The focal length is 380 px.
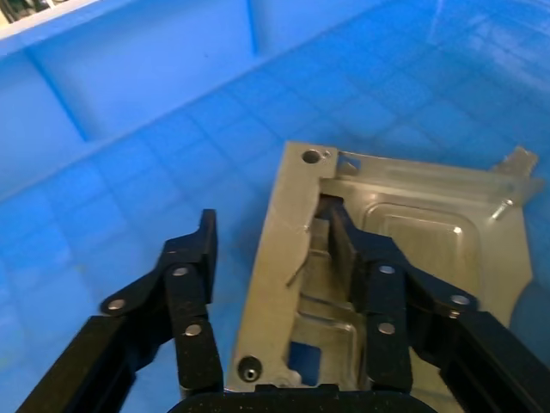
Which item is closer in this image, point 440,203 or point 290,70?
point 440,203

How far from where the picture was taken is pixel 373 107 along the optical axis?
0.239 metres

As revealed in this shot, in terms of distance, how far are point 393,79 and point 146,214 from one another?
0.590 feet

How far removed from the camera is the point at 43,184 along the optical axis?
221 millimetres

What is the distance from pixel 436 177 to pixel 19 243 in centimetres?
22.1

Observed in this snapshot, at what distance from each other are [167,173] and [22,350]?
0.382 feet

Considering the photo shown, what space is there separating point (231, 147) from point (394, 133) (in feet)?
0.318

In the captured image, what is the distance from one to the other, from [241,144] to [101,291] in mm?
115

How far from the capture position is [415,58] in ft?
0.864

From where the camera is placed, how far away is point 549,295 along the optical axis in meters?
0.169

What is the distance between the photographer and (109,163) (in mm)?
228

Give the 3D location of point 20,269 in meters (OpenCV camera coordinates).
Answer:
(-0.137, 0.034, 0.190)

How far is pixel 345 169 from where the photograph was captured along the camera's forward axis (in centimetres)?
18.1

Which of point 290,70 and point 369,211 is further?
point 290,70

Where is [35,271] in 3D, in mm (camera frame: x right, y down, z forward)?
(-127, 34, 188)

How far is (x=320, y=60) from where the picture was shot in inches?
10.49

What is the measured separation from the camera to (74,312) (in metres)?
0.175

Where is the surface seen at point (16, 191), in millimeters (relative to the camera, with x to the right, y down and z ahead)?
(-159, -9, 218)

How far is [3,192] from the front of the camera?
214mm

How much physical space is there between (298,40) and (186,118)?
0.341 ft

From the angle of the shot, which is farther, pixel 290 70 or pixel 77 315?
pixel 290 70
